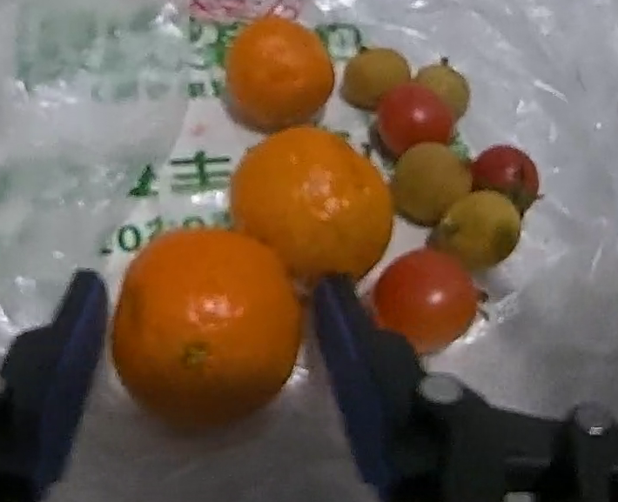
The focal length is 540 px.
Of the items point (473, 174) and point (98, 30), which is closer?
point (473, 174)

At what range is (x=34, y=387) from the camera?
0.075 meters

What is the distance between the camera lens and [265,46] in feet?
0.557

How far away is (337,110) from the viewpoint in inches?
8.11

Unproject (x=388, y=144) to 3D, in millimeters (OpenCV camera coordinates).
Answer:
(29, -37, 186)

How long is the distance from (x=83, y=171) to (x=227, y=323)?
9.3 cm

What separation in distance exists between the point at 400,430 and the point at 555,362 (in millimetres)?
93

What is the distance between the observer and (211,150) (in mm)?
179

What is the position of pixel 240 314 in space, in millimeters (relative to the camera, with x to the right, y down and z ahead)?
(-12, 12, 98)

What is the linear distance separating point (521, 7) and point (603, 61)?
0.151ft

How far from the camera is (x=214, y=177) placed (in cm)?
17.2

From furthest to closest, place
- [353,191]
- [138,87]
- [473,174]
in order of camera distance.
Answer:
1. [138,87]
2. [473,174]
3. [353,191]

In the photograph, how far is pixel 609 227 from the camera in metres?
0.188

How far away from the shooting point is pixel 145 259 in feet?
0.345

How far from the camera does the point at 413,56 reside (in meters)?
0.232

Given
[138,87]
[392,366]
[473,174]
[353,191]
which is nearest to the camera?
[392,366]

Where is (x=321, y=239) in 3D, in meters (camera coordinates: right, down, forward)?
(0.003, -0.003, 0.124)

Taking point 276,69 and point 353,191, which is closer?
point 353,191

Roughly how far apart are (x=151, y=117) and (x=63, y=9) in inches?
2.53

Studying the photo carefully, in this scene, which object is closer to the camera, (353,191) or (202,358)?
(202,358)

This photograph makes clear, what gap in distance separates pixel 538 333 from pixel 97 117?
16.7 centimetres

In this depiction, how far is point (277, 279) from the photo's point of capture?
0.355ft

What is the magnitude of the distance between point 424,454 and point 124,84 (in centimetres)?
17.4
